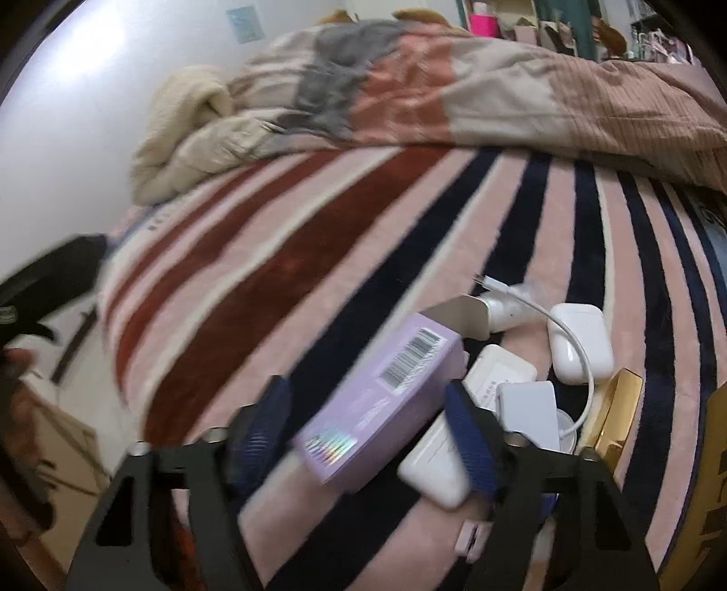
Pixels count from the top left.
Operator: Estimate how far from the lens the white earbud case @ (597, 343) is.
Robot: 116 millimeters
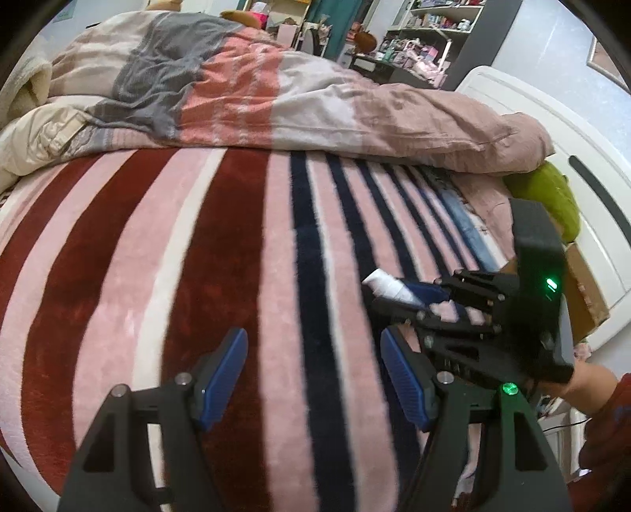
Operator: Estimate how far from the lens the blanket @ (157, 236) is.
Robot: 200 millimeters
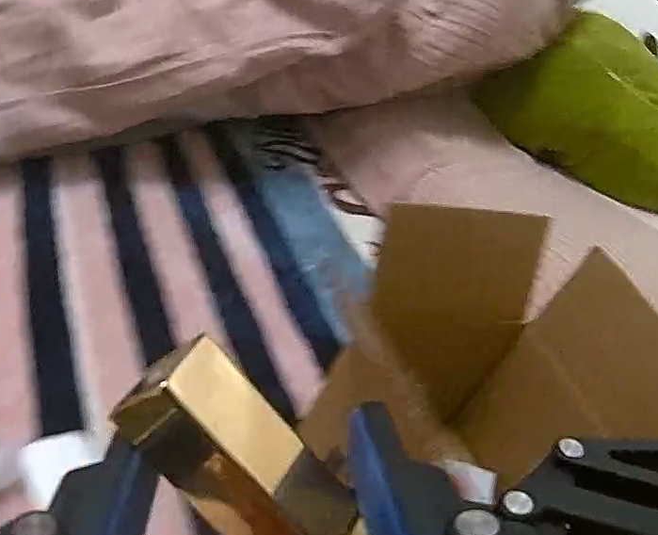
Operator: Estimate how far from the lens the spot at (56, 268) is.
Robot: 387 millimeters
